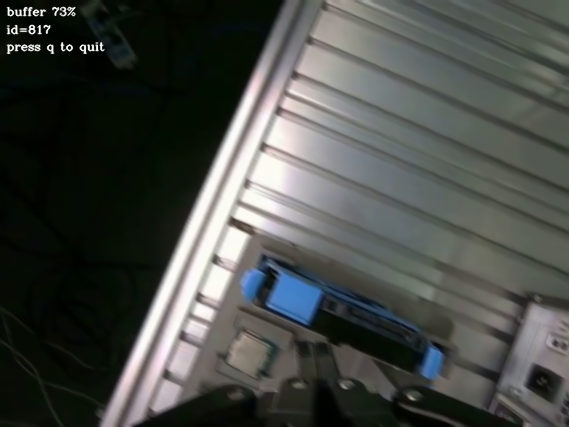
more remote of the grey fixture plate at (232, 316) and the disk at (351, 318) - The grey fixture plate
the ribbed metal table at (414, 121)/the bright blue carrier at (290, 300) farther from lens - The ribbed metal table
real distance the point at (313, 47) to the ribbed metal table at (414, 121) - 13 centimetres
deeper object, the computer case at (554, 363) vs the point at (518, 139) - The point at (518, 139)
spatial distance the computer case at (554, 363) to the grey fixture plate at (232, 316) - 29 centimetres
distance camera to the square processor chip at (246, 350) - 35 centimetres
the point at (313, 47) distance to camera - 38 centimetres
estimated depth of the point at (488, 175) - 38 centimetres
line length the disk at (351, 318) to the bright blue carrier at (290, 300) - 4 centimetres
